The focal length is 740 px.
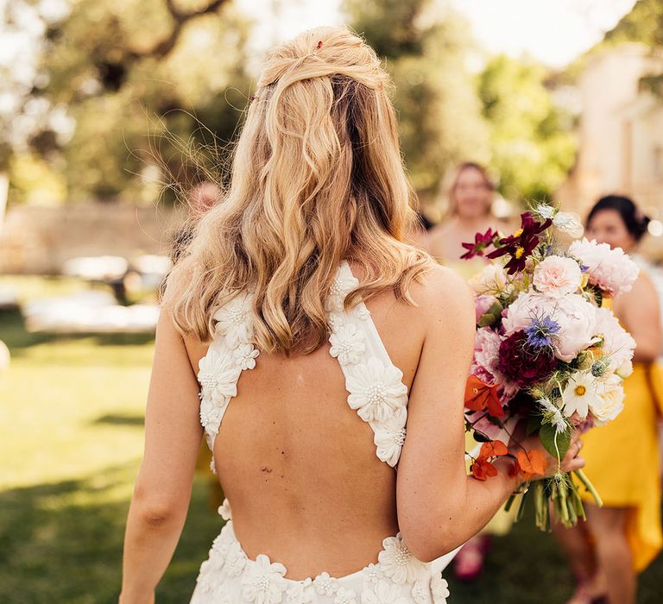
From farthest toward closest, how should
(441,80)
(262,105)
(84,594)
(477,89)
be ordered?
(477,89), (441,80), (84,594), (262,105)

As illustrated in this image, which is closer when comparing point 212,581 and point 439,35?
point 212,581

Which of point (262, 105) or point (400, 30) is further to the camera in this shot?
point (400, 30)

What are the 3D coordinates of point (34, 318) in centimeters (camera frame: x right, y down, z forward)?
(-528, 30, 1315)

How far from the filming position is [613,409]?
2.01m

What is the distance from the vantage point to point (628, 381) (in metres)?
3.80

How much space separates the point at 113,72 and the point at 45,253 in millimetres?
6794

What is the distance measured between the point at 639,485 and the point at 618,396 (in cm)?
199

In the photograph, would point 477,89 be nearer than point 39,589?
No

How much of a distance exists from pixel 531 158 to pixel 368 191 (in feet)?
136

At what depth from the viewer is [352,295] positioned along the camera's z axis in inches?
62.0

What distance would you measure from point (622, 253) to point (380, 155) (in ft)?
3.18

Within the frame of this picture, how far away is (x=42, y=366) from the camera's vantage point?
10961mm

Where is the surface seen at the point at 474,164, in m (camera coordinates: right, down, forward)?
(1.06, -1.02, 5.51)

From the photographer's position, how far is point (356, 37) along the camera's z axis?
1.71 metres

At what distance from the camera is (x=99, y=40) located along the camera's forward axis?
19.8 metres

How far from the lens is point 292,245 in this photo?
1576mm

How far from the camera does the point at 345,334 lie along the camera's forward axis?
1.59 metres

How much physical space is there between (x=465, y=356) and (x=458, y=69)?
2379 centimetres

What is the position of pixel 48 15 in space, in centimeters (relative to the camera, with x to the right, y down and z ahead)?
(-824, -836, 2158)

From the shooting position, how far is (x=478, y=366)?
2.02 m

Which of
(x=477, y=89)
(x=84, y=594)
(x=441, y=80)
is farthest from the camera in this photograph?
(x=477, y=89)

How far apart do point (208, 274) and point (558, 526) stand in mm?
3249
